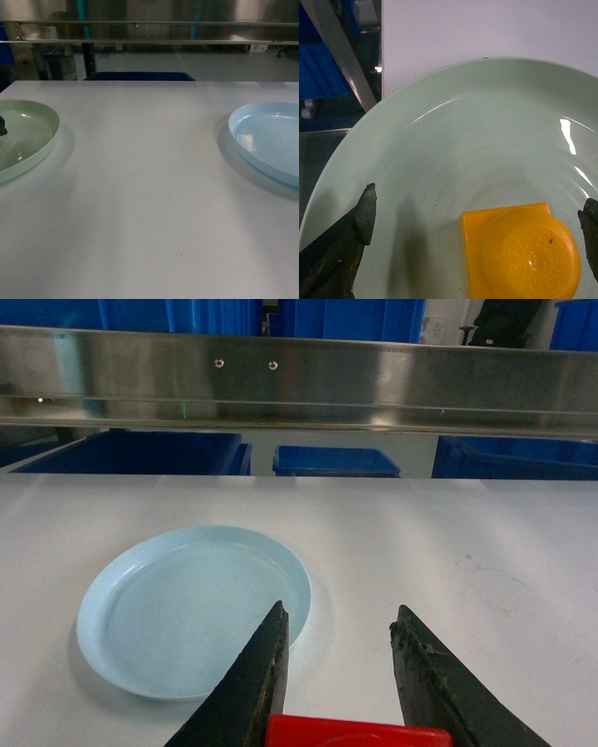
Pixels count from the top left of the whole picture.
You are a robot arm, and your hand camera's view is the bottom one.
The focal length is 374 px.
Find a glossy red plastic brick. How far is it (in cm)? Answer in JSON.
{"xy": [354, 731], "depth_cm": 6.2}
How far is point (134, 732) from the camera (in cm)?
23.2
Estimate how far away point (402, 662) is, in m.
0.09
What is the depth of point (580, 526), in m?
0.47
